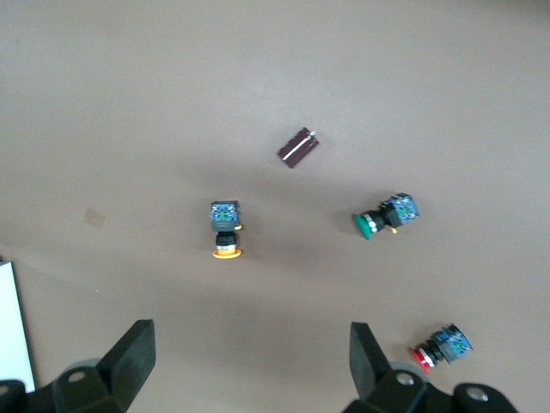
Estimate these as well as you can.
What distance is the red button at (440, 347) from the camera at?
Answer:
~48.0 cm
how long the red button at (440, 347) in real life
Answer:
~8.0 cm
